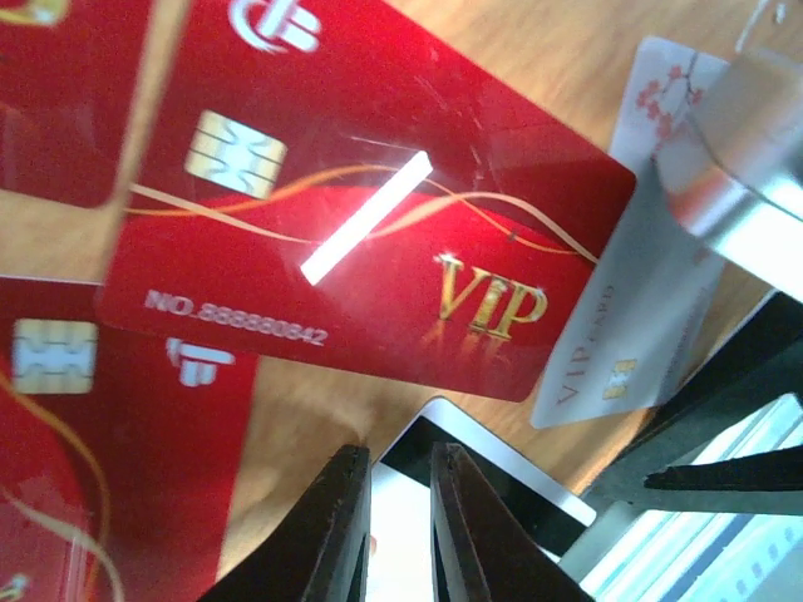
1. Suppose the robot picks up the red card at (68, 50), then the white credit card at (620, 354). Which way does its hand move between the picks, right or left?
Right.
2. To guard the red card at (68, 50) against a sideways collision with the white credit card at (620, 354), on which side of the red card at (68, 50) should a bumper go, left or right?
Right.
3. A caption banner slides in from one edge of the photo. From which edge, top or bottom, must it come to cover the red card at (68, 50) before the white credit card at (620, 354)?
Top.
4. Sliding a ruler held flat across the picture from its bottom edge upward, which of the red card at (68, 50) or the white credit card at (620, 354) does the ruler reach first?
The white credit card.
